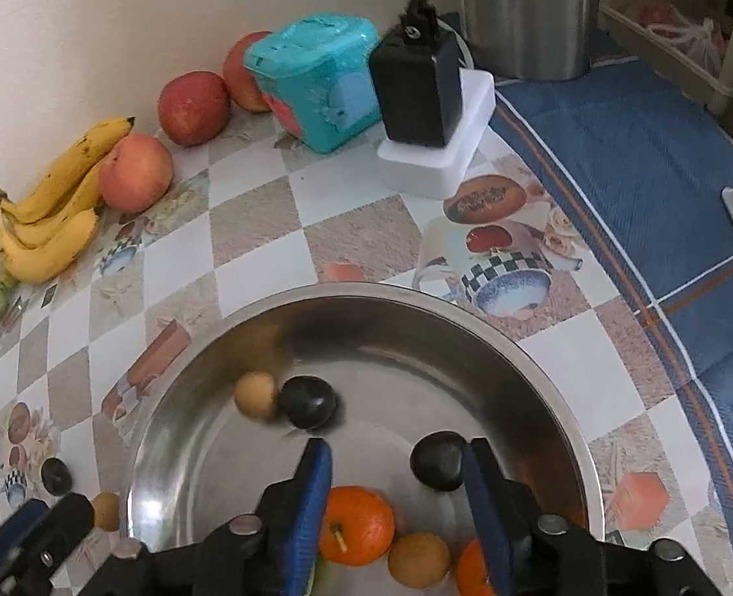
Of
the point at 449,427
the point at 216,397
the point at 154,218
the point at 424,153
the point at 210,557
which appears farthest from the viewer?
the point at 154,218

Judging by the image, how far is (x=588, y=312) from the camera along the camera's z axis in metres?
0.190

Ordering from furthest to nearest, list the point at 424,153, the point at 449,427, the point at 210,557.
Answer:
1. the point at 424,153
2. the point at 449,427
3. the point at 210,557

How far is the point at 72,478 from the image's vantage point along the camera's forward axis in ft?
0.731

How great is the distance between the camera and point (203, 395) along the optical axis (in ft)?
0.669

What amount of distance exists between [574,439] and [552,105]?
0.260m

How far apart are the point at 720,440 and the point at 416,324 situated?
0.578 feet

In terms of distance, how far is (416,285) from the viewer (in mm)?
221

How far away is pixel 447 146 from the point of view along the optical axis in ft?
0.752

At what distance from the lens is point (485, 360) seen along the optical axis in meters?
0.168

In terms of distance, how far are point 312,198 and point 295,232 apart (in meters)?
0.030

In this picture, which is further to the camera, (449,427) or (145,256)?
(145,256)

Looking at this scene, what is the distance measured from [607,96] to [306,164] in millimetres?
260

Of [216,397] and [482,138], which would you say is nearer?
[216,397]

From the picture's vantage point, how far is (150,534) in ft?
0.558

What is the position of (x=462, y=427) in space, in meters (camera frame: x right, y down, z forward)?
(0.045, 0.061, 0.178)

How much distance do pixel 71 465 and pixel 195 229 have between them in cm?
20.9

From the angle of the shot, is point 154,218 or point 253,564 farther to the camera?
point 154,218

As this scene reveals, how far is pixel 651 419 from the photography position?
0.155 meters

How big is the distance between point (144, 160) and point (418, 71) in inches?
9.46

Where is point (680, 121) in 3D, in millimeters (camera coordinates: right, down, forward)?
(260, -163, 242)

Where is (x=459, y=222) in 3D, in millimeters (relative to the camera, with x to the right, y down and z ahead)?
(55, -46, 236)

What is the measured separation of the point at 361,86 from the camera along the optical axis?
26.1 cm
